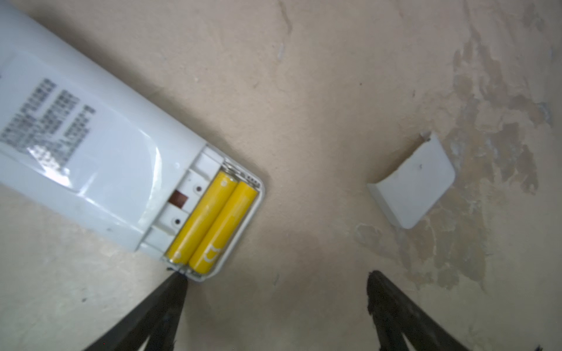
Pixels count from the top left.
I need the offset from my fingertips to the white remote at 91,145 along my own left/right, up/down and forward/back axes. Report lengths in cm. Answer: Left by 7.0 cm, up by 6.3 cm, forward by 1.1 cm.
